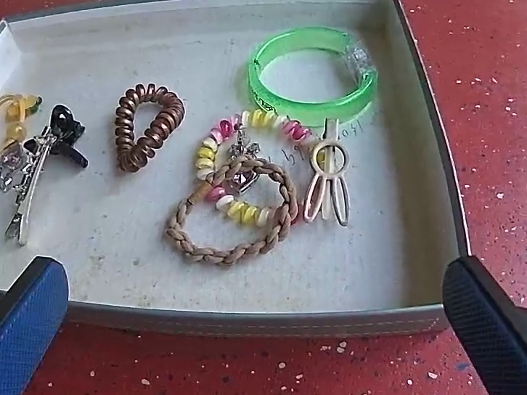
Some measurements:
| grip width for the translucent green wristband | 0.072 meters |
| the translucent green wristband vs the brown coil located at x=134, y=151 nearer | the brown coil |
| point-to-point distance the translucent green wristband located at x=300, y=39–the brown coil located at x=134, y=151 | 0.128 meters |
